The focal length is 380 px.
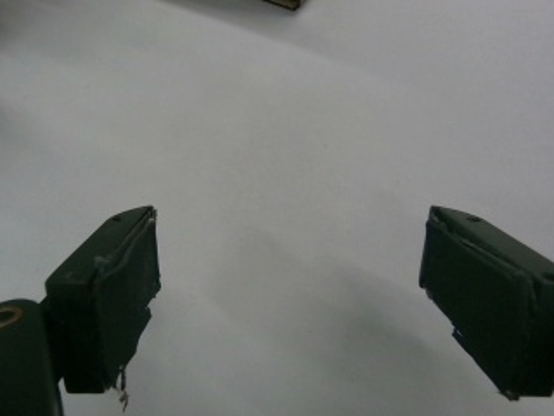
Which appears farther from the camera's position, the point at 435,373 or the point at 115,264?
the point at 435,373

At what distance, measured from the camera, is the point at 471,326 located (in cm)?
8.0

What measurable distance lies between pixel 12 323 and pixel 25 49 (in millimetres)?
169

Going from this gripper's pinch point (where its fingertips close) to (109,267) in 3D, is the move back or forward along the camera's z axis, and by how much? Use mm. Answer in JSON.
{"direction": "back", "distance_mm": 46}

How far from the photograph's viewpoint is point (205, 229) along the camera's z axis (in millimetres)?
136

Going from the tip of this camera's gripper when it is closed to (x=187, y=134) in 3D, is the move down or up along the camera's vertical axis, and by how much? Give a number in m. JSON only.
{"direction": "up", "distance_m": 0.037}

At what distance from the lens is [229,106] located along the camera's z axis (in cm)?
16.1

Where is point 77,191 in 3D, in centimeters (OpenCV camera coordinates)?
(-7.7, -0.6, 14.1)

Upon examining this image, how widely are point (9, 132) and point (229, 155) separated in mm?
94

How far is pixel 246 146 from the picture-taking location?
152 millimetres

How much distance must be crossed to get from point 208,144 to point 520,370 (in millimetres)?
122

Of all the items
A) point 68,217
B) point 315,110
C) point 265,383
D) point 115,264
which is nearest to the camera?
point 115,264

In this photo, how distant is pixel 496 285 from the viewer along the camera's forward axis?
7.2 cm

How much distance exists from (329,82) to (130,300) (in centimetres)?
13.0

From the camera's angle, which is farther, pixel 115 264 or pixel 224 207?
pixel 224 207

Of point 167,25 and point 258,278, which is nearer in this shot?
point 258,278

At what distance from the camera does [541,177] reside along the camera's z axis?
149mm

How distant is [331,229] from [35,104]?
0.453 ft

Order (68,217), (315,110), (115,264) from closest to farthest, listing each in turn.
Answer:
(115,264), (68,217), (315,110)

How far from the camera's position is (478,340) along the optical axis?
0.078 metres

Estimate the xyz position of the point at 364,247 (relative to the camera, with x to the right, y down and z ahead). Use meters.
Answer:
(0.031, 0.014, 0.134)

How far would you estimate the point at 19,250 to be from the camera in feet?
0.426

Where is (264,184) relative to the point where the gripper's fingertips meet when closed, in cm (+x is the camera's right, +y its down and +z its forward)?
(-0.8, -1.5, 3.2)

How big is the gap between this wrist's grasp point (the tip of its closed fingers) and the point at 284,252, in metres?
0.022

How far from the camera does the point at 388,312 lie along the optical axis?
0.409ft

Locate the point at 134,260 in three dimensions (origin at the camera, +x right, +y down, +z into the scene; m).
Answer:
(-0.030, 0.011, 0.077)
